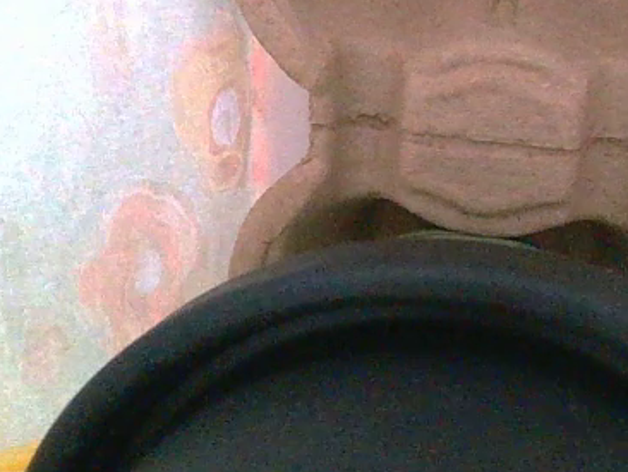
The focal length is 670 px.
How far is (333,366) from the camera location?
0.063 metres

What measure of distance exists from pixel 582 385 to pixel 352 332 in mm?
22

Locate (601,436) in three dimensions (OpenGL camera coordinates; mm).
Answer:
(25, -18, -56)

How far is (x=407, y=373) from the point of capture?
0.061m

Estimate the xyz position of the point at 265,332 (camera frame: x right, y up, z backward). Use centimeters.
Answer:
(-0.4, -0.9, -6.6)

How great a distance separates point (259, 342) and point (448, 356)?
1.8 centimetres

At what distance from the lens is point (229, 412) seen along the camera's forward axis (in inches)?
2.50

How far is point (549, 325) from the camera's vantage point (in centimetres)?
6.0

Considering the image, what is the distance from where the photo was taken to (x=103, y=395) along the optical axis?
69mm

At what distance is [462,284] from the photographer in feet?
0.200

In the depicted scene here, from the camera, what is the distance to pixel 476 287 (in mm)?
61

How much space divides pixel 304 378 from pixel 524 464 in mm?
21

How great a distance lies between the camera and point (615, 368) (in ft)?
0.197
